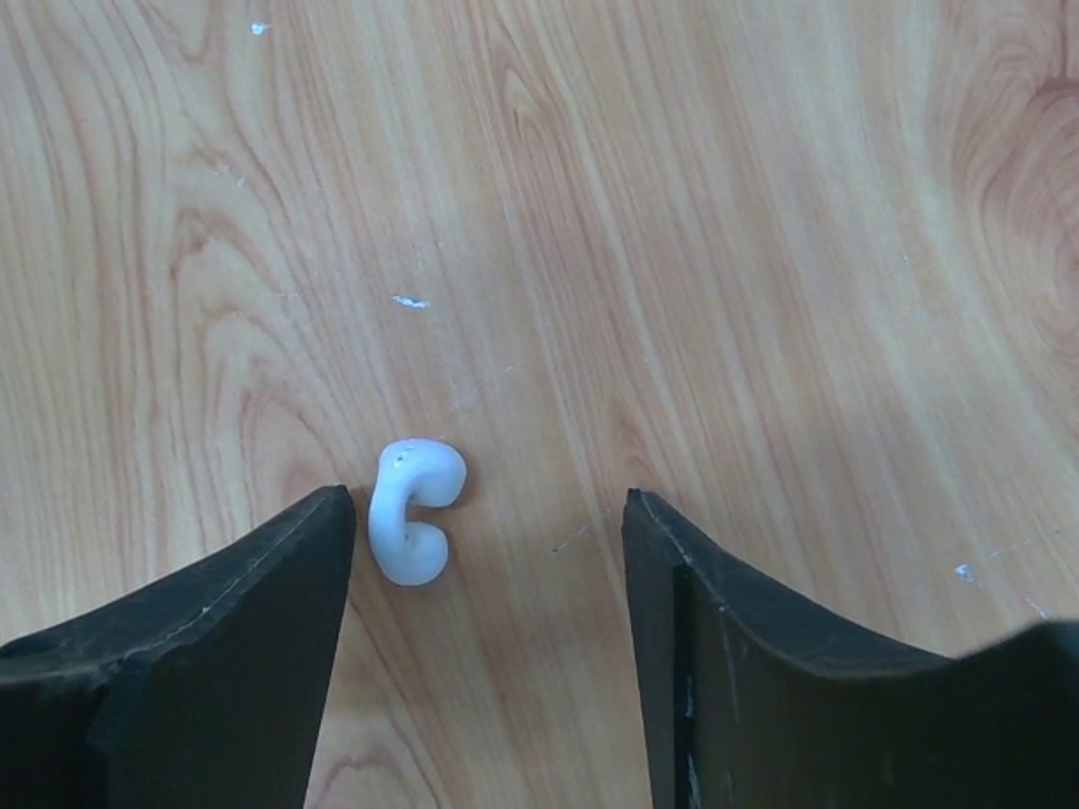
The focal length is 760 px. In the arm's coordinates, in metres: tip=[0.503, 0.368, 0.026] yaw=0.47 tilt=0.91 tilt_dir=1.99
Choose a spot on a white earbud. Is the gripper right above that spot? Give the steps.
White earbud: at (422, 467)
Where the gripper would land: (480, 507)
Gap right in the picture ≈ -0.012 m
Gap up in the picture ≈ 0.008 m
Picture right, in the arm's axes = (cos(yaw), sin(yaw)) = (cos(0.47), sin(0.47)) = (0.892, 0.453)
Picture up, in the arm's axes = (-sin(yaw), cos(yaw)) = (-0.453, 0.892)
Move = gap right * picture right + gap up * picture up = -0.012 * (0.892, 0.453) + 0.008 * (-0.453, 0.892) = (-0.014, 0.002) m
Target = tip + move = (0.503, 0.368) + (-0.014, 0.002) = (0.489, 0.370) m
Distance to move = sqrt((-0.014)^2 + 0.002^2) = 0.014 m
Lined up (within 0.02 m)? 0.014 < 0.02, so yes
